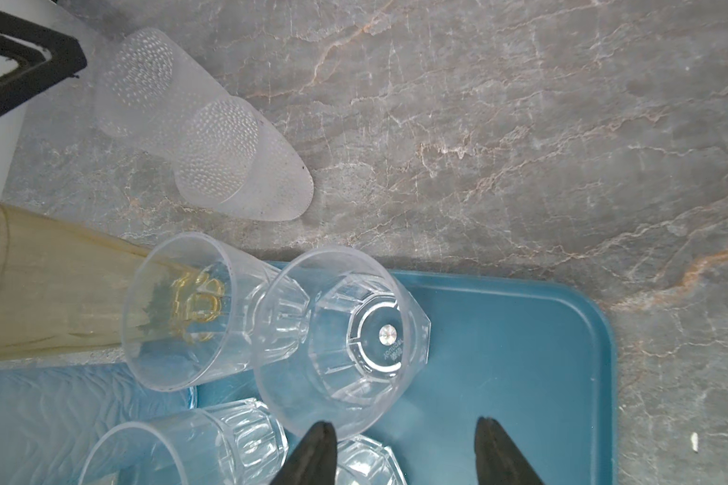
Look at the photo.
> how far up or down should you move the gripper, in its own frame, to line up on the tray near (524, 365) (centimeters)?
down: 6.3 cm
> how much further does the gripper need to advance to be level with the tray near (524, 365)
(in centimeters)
8.9 cm
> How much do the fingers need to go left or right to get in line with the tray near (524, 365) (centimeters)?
right: 7.9 cm
